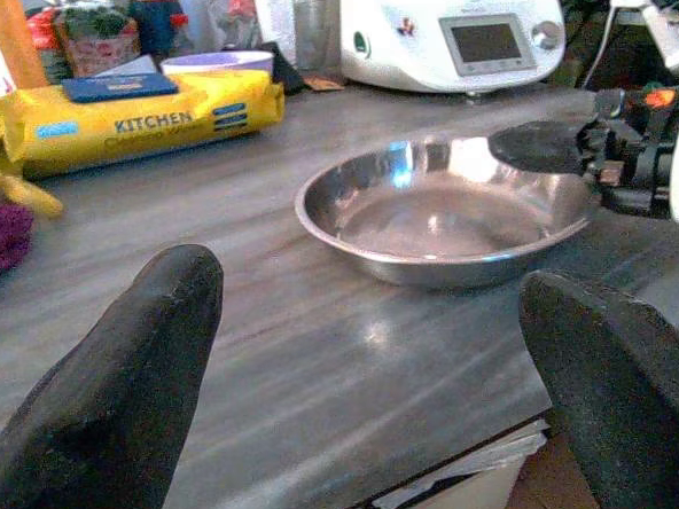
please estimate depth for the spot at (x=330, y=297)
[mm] Estimated at 217 mm.
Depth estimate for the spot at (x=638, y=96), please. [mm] The spot at (x=638, y=96) sits about 220 mm away.
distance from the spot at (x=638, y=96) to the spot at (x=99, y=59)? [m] Roughly 0.520 m.
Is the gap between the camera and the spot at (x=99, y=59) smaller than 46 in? yes
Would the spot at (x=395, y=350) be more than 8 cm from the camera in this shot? yes
